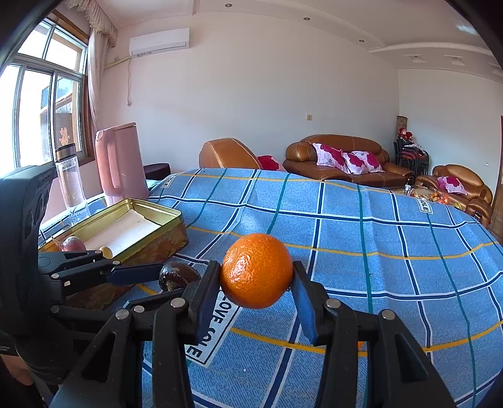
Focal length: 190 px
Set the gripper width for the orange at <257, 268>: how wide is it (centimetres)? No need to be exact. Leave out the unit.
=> 4
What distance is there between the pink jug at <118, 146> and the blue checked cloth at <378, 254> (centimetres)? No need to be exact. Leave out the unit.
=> 57
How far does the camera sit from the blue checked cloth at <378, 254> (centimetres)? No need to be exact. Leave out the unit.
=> 24
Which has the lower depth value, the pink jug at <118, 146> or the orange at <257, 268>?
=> orange
